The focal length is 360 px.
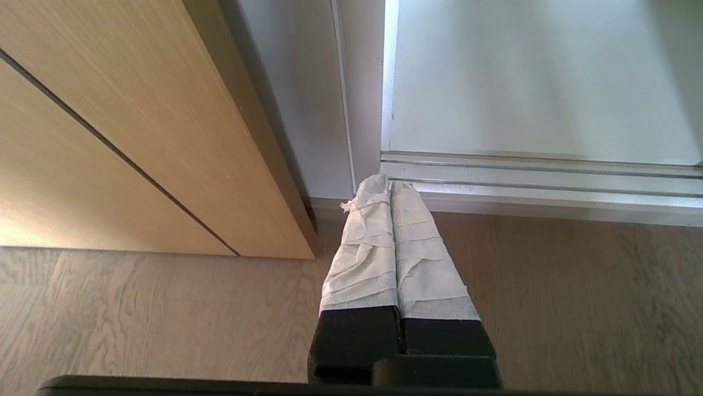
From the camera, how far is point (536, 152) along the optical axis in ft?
2.52

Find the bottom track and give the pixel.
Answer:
(538, 176)

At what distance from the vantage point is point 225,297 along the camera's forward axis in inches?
28.31

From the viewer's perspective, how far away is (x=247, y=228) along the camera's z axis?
58.1 cm

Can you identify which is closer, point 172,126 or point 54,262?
point 172,126

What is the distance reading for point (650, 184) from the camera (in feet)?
2.40

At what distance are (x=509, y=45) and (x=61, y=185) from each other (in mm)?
950

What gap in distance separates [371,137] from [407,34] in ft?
1.64

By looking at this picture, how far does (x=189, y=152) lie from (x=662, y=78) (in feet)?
3.34

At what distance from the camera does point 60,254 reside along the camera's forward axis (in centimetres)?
76.2

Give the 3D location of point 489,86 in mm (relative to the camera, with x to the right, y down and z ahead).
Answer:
(316, -268, 846)

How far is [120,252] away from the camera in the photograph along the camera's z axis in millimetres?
758

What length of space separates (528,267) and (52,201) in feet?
2.75

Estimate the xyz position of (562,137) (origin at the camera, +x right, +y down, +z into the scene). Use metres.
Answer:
(0.450, -0.137, 0.782)

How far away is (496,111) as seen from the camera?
0.81m

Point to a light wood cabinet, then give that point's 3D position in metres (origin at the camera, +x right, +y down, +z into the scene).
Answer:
(138, 138), at (-0.216, -0.063, 0.363)

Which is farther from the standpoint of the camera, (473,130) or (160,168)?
(473,130)

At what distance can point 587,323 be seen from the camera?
2.268 feet
